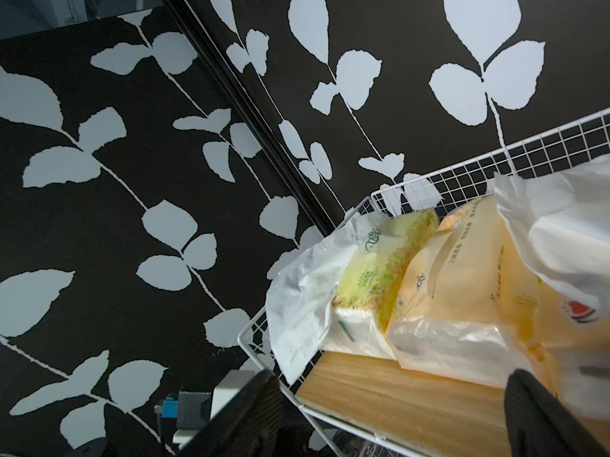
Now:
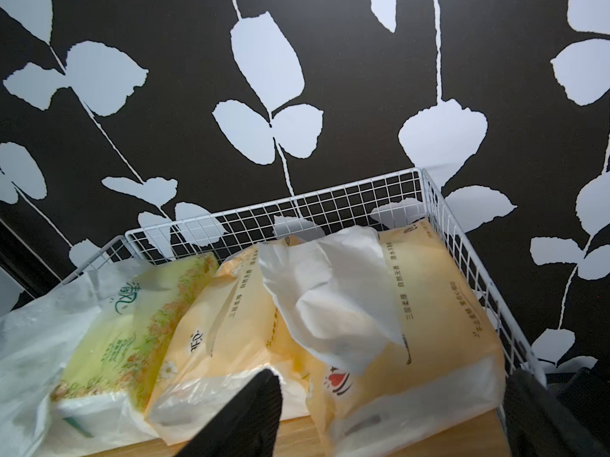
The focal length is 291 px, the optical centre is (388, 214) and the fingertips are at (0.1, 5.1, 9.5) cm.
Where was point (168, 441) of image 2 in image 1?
[402, 364]
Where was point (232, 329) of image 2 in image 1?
[451, 276]
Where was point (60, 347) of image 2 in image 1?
[336, 270]
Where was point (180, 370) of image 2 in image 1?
[408, 304]
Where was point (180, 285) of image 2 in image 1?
[408, 234]
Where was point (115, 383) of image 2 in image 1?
[365, 304]
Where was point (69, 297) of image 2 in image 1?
[341, 236]
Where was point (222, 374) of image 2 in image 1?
[442, 317]
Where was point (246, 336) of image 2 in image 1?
[467, 286]
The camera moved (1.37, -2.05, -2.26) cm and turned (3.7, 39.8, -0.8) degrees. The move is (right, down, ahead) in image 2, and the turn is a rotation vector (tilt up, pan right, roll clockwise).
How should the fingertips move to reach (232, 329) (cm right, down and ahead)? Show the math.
In image 1: (451, 276)
Lens distortion: small, but non-square pixels can throw off triangulation
Estimated depth: about 16.8 cm
Right of the camera: about -9.0 cm
Down from the camera: about 6.2 cm
From the fingertips = (right, down, depth) - fingertips = (-9.0, 6.2, 16.8) - (0.1, 5.1, 9.5) = (-9.1, 1.1, 7.3) cm
Between the fingers? no
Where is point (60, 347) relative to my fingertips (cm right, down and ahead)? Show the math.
In image 1: (336, 270)
Lens distortion: small, but non-square pixels can throw off triangulation
Estimated depth: about 17.4 cm
Right of the camera: about -19.7 cm
Down from the camera: about 7.4 cm
From the fingertips = (right, down, depth) - fingertips = (-19.7, 7.4, 17.4) - (0.1, 5.1, 9.5) = (-19.8, 2.3, 7.9) cm
Between the fingers? no
